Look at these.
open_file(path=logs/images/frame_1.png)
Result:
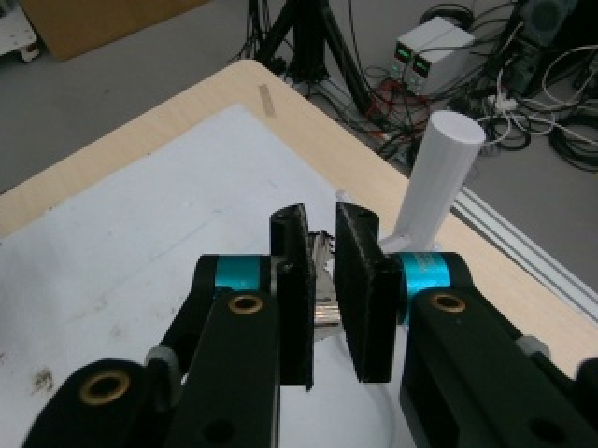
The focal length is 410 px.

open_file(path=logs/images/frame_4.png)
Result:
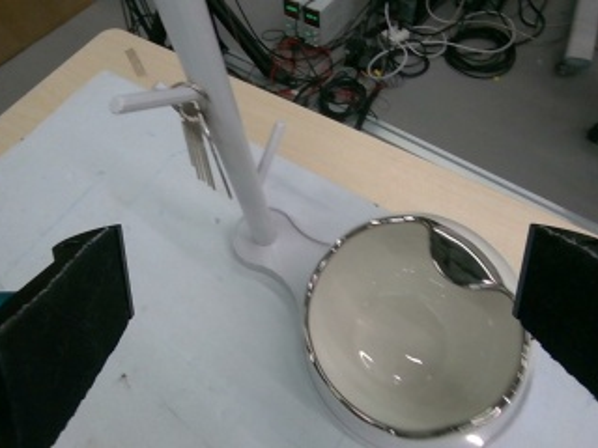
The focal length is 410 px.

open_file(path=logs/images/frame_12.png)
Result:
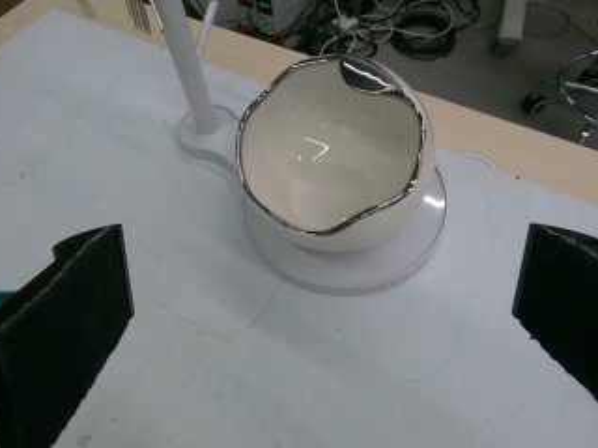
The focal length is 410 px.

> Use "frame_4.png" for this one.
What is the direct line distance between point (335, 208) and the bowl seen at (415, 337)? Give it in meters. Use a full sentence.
The bowl seen at (415, 337) lies at a distance from point (335, 208) of about 0.13 m.
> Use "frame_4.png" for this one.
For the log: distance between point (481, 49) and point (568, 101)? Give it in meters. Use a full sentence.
Going straight from point (481, 49) to point (568, 101) covers 0.32 m.
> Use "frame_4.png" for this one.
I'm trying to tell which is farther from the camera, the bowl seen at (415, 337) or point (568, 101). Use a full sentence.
Of the bowl seen at (415, 337) and point (568, 101), the one farther from the camera is point (568, 101).
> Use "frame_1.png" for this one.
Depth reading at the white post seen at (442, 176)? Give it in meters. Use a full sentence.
The camera sees the white post seen at (442, 176) at a depth of 0.16 m.
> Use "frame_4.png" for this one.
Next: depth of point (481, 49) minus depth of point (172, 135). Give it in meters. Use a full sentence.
Along the optical axis, point (481, 49) is offset behind point (172, 135) by 0.94 m.
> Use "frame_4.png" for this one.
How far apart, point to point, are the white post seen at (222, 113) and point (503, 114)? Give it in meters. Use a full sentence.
Measured point to point, the white post seen at (222, 113) and point (503, 114) are 1.27 m apart.
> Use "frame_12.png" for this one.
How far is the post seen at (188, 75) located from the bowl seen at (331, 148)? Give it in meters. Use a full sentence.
From the post seen at (188, 75) to the bowl seen at (331, 148) it is 0.13 m.
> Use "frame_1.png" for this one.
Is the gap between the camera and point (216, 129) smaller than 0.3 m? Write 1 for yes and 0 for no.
0
